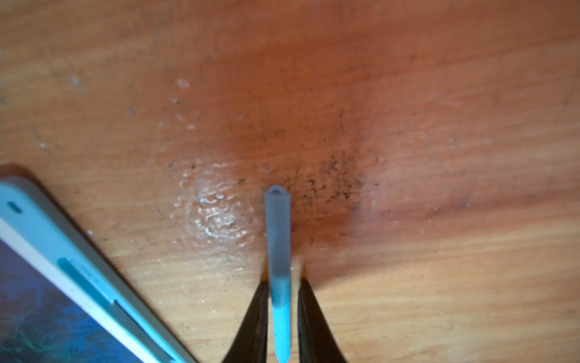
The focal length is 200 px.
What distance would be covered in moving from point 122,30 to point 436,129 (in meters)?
0.09

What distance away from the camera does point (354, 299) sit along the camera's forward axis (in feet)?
0.32

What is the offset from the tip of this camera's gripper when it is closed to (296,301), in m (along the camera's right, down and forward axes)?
(0.005, 0.005, 0.004)

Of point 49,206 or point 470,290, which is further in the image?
point 470,290

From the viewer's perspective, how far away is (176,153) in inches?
2.55

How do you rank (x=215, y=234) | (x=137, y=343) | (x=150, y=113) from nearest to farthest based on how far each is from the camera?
(x=150, y=113) < (x=215, y=234) < (x=137, y=343)

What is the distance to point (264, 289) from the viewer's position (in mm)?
88

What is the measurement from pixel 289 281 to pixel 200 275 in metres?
0.04

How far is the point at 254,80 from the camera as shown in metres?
0.06

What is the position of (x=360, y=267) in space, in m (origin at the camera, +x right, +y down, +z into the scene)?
(0.032, 0.035, 0.087)

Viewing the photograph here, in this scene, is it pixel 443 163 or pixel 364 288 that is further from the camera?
pixel 364 288

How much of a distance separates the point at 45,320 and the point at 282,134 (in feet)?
0.49

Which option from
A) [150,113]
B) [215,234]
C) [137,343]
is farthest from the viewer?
[137,343]

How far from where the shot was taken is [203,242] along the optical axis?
0.268 feet

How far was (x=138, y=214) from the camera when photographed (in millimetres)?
76

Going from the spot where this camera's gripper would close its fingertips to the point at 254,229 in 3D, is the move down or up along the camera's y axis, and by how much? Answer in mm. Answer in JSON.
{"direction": "up", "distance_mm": 32}

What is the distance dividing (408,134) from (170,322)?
13.8cm

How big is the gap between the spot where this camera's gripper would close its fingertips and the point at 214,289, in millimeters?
33

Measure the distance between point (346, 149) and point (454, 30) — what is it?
36mm

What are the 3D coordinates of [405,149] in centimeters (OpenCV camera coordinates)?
(3.7, -0.8, 6.3)

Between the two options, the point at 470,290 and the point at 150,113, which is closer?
the point at 150,113

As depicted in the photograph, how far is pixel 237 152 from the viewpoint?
6.4 centimetres

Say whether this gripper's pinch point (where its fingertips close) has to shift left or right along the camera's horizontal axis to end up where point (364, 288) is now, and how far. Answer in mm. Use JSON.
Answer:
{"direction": "right", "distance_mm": 36}

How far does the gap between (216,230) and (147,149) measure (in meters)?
0.04

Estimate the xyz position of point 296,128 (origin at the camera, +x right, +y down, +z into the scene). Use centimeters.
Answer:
(0.3, -1.4, 6.1)

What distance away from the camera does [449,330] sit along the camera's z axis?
4.27 inches

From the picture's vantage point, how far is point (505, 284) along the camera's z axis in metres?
0.09
